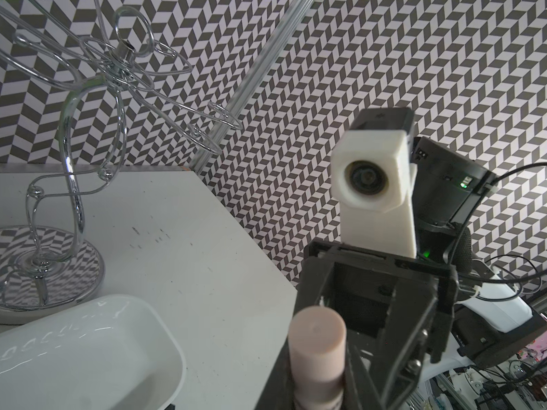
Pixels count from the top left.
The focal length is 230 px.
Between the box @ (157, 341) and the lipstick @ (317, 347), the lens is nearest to the lipstick.
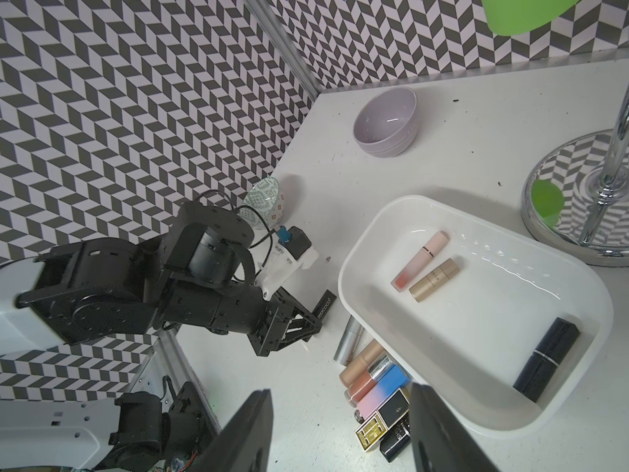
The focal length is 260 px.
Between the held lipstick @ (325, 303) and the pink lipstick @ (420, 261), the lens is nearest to the pink lipstick.
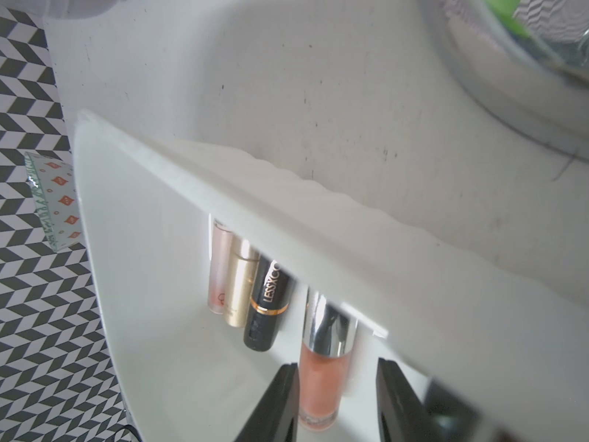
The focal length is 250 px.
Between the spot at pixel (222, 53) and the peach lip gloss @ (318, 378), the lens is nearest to the peach lip gloss @ (318, 378).
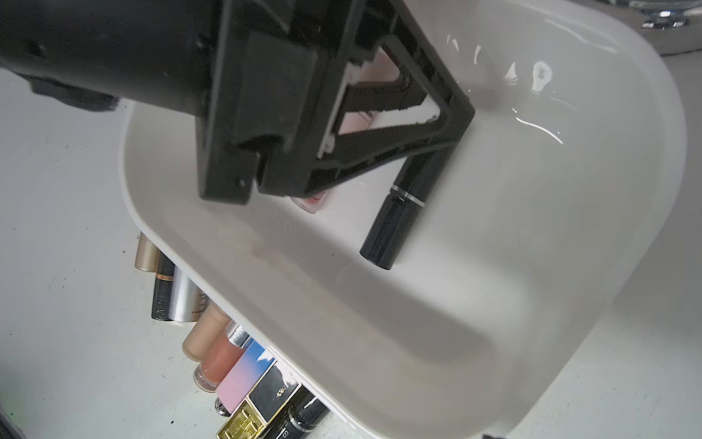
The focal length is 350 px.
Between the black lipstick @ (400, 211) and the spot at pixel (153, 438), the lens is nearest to the black lipstick @ (400, 211).
